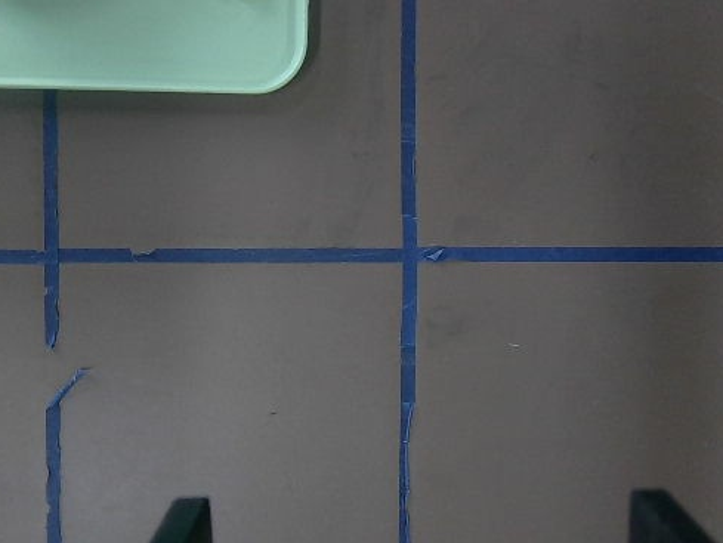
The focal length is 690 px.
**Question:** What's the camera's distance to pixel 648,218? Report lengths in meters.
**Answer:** 0.463 meters

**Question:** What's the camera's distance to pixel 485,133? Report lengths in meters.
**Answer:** 0.462 meters

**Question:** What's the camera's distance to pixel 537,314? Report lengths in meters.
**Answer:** 0.467 meters

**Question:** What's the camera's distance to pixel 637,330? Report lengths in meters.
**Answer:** 0.466 meters

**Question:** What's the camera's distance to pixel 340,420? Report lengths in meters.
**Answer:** 0.471 meters

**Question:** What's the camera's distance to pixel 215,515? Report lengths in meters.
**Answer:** 0.475 meters

